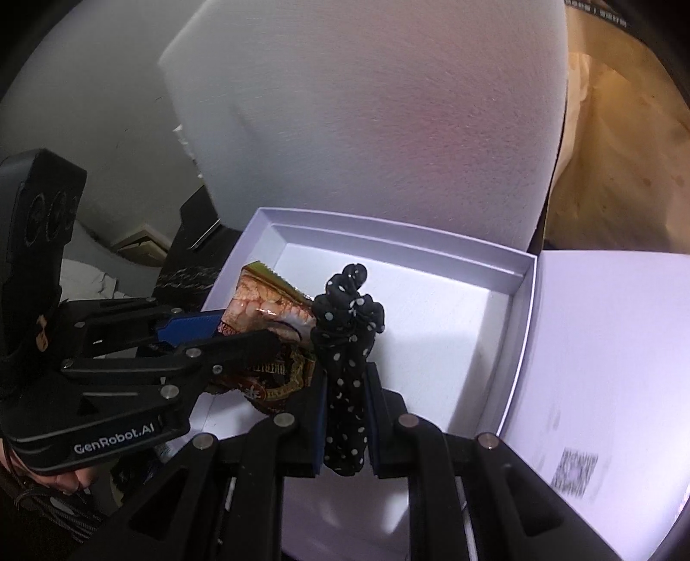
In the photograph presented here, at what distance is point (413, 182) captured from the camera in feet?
0.599

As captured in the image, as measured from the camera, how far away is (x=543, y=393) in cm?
10.1

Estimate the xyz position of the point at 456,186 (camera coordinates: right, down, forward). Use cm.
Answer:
(8.2, -8.1, 16.9)

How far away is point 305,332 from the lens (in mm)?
147

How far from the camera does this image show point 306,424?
0.076m

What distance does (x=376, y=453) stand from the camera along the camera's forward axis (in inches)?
2.63

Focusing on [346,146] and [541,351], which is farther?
[346,146]

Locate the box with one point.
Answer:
(515, 346)

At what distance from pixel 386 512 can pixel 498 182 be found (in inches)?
10.01

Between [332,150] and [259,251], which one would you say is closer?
[332,150]

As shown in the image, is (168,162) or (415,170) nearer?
(415,170)

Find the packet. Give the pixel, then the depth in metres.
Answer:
(268, 306), 0.146 metres

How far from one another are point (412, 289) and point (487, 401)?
0.108 metres

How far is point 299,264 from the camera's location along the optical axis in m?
0.258

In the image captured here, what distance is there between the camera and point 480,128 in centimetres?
12.4

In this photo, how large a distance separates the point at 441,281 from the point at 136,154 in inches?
27.49

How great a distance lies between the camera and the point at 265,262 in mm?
256

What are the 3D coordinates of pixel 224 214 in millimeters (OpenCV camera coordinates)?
(-160, -111, 318)

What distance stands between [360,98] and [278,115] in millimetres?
71
